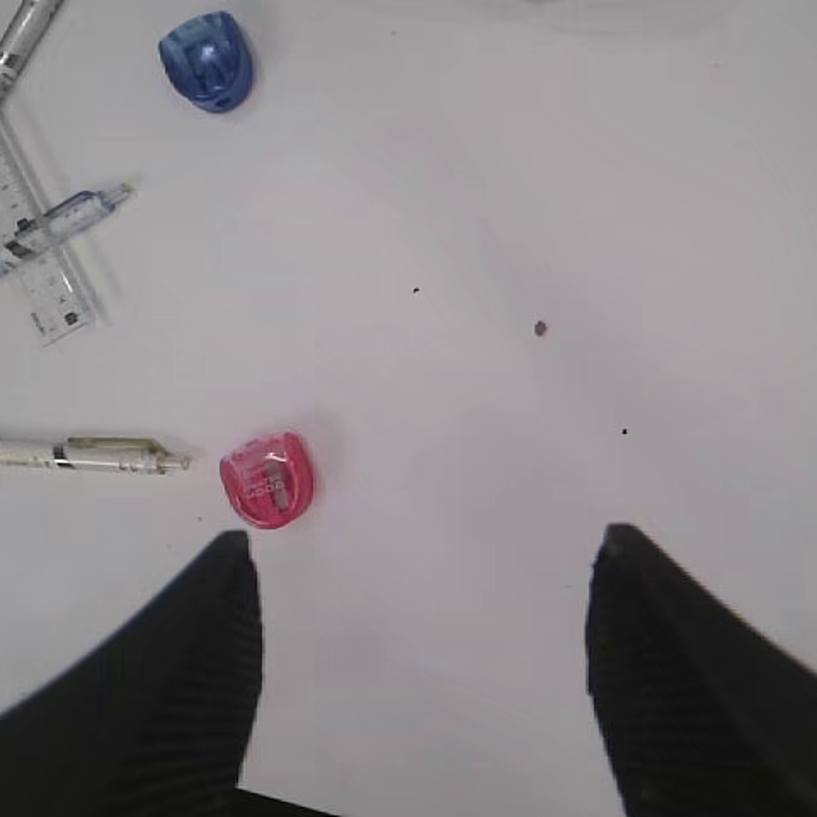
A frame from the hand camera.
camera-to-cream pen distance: 15 inches
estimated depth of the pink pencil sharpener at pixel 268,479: 15 inches
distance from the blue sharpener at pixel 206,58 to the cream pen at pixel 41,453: 8 inches
